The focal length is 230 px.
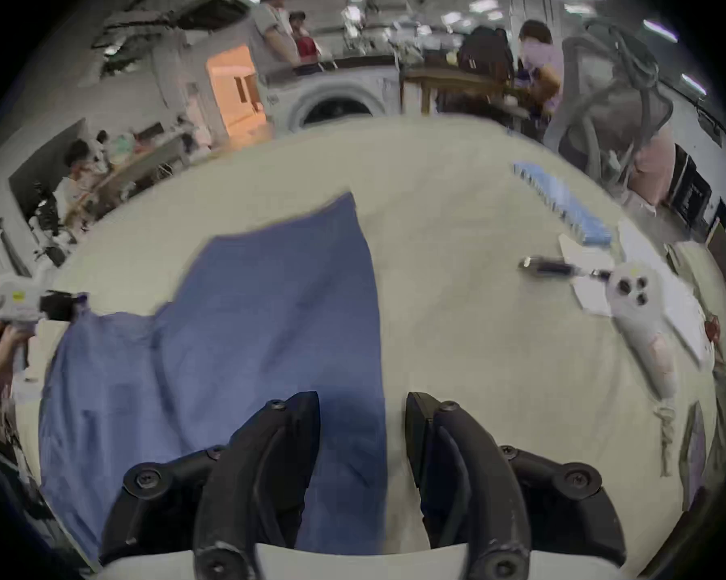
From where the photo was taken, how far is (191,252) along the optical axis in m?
0.22

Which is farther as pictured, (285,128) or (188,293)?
(285,128)

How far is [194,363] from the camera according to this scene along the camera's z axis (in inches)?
6.79

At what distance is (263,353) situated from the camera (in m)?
0.18

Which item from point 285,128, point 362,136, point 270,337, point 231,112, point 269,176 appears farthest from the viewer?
point 231,112

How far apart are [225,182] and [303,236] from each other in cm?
26.1

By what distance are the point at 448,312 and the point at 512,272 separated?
0.229 ft

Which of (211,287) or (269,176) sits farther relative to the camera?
(269,176)

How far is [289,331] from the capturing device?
18.6cm

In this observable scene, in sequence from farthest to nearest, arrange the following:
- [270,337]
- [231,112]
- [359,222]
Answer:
1. [231,112]
2. [359,222]
3. [270,337]

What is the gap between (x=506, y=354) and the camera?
0.12 meters

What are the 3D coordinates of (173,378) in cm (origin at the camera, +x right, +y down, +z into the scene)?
(-18.6, 8.6, 16.4)

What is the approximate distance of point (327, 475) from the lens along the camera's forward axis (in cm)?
9.7

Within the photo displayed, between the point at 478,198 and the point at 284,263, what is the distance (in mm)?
230

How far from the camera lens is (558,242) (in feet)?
0.57

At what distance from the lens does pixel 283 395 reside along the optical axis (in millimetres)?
154

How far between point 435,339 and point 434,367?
0.70 inches

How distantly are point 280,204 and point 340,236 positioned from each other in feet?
0.29

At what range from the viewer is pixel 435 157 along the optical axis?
12.61 inches

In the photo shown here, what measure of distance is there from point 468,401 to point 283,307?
0.548 ft

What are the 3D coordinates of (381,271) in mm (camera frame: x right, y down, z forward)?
(14, -14, 173)

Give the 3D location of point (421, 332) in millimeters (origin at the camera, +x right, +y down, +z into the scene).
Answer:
(35, 25, 134)

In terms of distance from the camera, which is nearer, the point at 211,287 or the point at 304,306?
the point at 304,306
